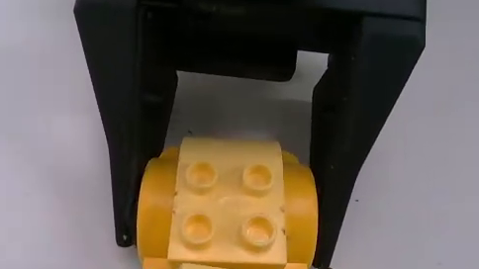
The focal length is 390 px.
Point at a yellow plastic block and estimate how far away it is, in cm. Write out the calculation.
Location: (229, 207)
Edge pixels: (175, 197), (283, 209)
Size in the image = √((283 − 175)² + (209 − 197)²) = 109 px
Real size ≈ 3.1 cm
Distance from the camera = focal length × real size ÷ size in the image = 390 × 3.1 ÷ 109 = 11.1 cm
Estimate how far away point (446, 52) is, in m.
0.21
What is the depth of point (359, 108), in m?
0.11
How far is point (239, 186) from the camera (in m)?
0.11
